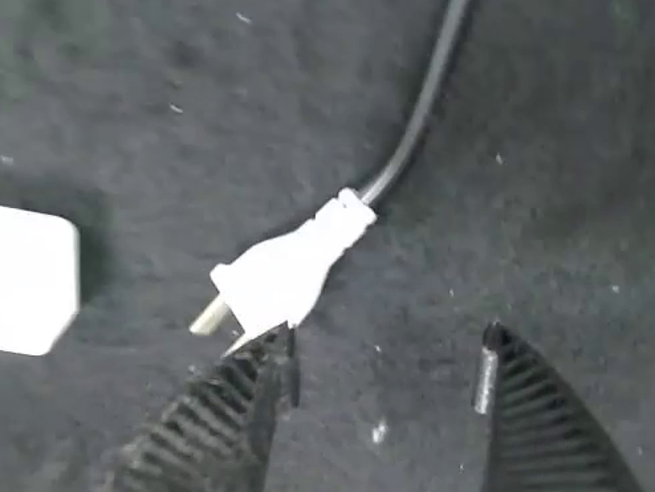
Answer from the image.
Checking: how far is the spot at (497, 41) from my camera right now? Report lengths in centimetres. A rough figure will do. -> The depth is 12 centimetres.
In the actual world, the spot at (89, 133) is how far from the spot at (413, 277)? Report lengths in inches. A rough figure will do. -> That's roughly 3 inches.
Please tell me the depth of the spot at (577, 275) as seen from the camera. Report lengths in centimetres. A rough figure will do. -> Maybe 14 centimetres.
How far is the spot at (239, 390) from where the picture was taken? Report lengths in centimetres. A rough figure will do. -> Approximately 11 centimetres.
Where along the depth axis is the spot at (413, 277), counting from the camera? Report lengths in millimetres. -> It's roughly 147 millimetres from the lens.
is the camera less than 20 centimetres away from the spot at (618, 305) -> yes
